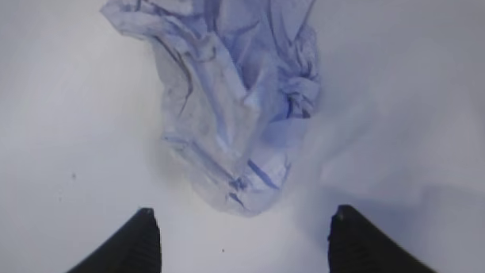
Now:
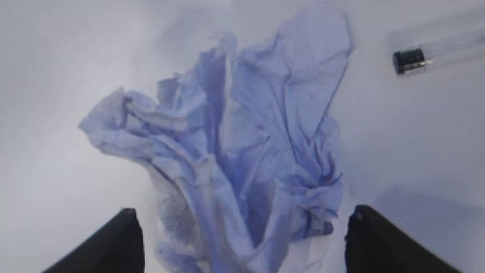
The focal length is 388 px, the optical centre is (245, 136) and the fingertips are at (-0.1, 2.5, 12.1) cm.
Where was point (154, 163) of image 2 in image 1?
[164, 42]
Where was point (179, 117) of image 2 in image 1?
out of view
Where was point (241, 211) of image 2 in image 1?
[238, 71]
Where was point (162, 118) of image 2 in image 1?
out of view
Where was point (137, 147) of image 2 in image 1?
[150, 25]
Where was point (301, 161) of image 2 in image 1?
[284, 59]
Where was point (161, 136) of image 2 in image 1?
[170, 16]
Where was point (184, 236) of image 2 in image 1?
[187, 120]
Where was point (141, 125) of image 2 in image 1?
[153, 9]
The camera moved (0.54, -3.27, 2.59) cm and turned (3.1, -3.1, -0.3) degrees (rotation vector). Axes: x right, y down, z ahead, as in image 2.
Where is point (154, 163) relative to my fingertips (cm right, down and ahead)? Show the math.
In image 1: (164, 42)
Lens distortion: small
Corrected for the turn = (164, 42) rotated by (-3.1, 3.1, 0.3) degrees = (187, 64)
Shift in y = 64 - 163 = -99 px
Pixels from centre = 64 - 136 = -72 px
Depth = (focal length * move down - pixels from centre * move ahead) / shift = (388 * (-3.27) - (-72) * 2.59) / (-99) = (-1268.76 - (-186.48)) / (-99) = -1082.28 / (-99) = 10.9 cm
Right of the camera = (x - centre x) * depth / focal length = (154 - 245) * 10.9 / 388 = -2.6 cm
Down from the camera = (y - centre y) * depth / focal length = (163 - 136) * 10.9 / 388 = 0.8 cm
Offset = (right, down, depth) - fingertips = (-2.6, 0.8, 10.9) - (-0.1, 2.5, 12.1) = (-2.5, -1.7, -1.2) cm
Would closing now pinch that exact spot? no
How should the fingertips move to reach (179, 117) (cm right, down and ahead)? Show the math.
In image 1: out of view, so can't triangulate
Depth ~ 10.6 cm
Right of the camera = (x - centre x) * depth / focal length = (179 - 245) * 10.6 / 388 = -1.8 cm
Down from the camera = (y - centre y) * depth / focal length = (117 - 136) * 10.6 / 388 = -0.5 cm
Offset = (right, down, depth) - fingertips = (-1.8, -0.5, 10.6) - (-0.1, 2.5, 12.1) = (-1.7, -3.0, -1.5) cm
Would closing now pinch that exact spot? no
